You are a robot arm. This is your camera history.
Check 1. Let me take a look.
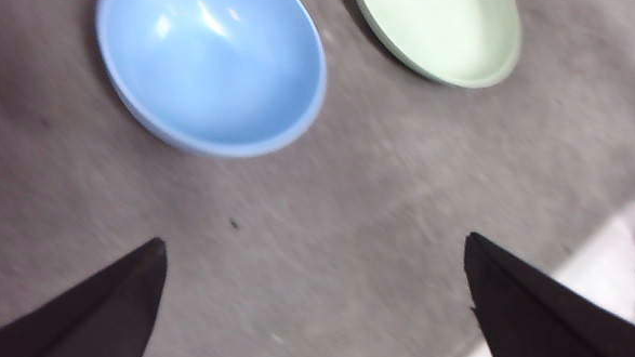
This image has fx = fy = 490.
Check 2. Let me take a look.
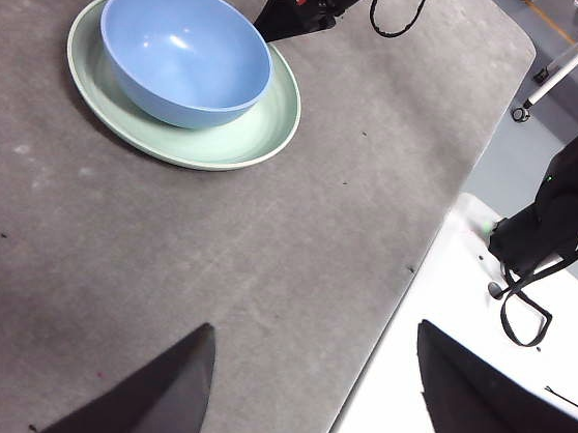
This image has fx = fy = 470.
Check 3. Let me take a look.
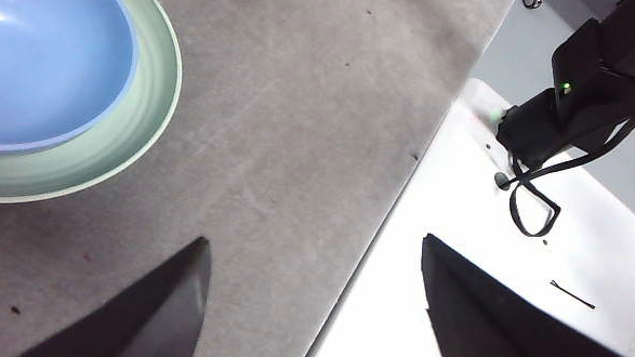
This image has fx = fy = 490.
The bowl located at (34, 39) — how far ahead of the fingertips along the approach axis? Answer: 8.1 inches
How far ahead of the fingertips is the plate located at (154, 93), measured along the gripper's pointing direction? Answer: 8.2 inches
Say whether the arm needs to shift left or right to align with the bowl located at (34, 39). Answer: Left
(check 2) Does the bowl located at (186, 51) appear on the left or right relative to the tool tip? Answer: Left
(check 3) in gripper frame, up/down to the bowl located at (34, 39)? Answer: Up: 0.7 inches
